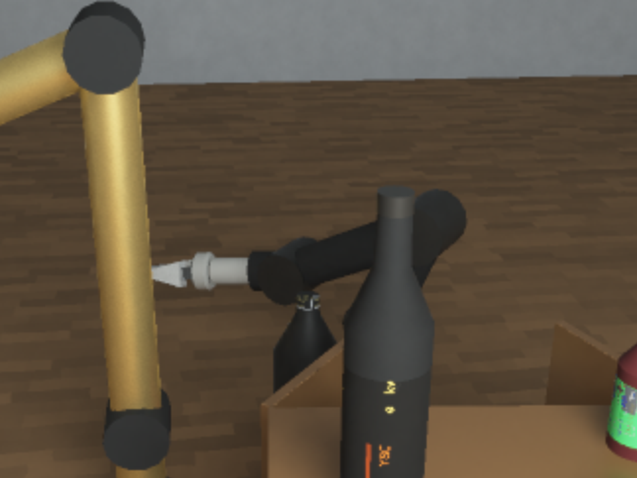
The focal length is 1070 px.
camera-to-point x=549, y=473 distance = 1014 millimetres
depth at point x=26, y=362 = 1828 millimetres
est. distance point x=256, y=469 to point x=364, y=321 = 732 millimetres
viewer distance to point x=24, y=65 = 1180 millimetres
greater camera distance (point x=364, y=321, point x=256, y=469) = point x=256, y=469
